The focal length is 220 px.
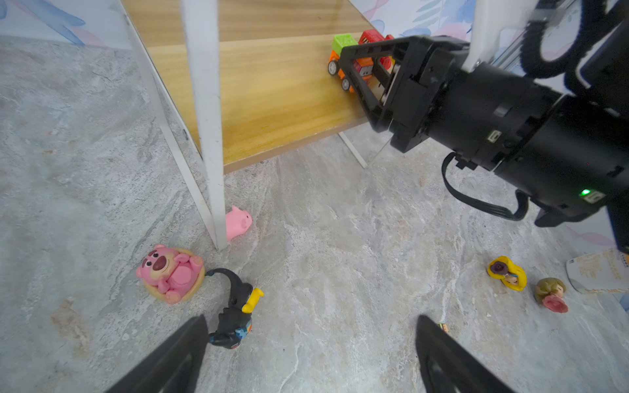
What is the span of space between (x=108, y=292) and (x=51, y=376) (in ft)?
0.227

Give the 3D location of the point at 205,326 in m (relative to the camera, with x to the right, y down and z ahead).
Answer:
(-0.045, 0.050, 0.095)

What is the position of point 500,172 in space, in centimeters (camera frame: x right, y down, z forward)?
(13.5, -1.9, 15.5)

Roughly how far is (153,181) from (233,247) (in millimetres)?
137

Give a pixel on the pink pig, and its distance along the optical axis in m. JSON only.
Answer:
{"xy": [238, 222], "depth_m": 0.277}

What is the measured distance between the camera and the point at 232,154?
0.524ft

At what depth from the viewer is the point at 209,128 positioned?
11.4cm

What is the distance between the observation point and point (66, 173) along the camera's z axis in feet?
0.882

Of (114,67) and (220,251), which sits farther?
(114,67)

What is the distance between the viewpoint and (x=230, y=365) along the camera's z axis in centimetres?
23.5

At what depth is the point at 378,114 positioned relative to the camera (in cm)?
19.4

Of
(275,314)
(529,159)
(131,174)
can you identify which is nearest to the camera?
(529,159)

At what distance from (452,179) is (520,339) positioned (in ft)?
0.924

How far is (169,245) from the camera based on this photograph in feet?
0.877

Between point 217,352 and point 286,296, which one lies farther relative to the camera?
point 286,296

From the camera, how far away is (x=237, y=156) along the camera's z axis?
160 millimetres

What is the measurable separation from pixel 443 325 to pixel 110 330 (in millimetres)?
414

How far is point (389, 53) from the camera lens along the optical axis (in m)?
0.176
